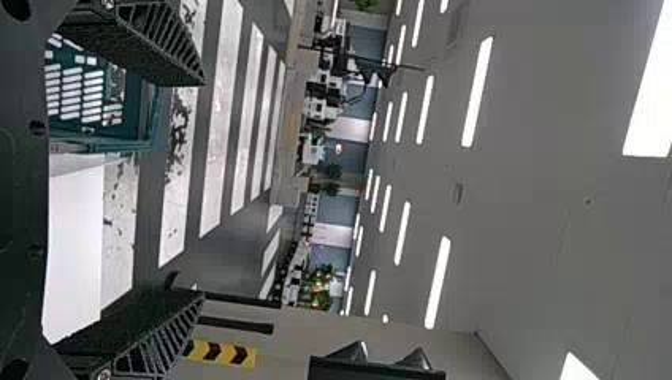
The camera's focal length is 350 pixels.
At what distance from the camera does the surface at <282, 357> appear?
2.44 m.

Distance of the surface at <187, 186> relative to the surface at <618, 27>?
3.12 m.

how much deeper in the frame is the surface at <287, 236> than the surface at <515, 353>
8.06 m.

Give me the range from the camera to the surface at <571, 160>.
2.27 m.

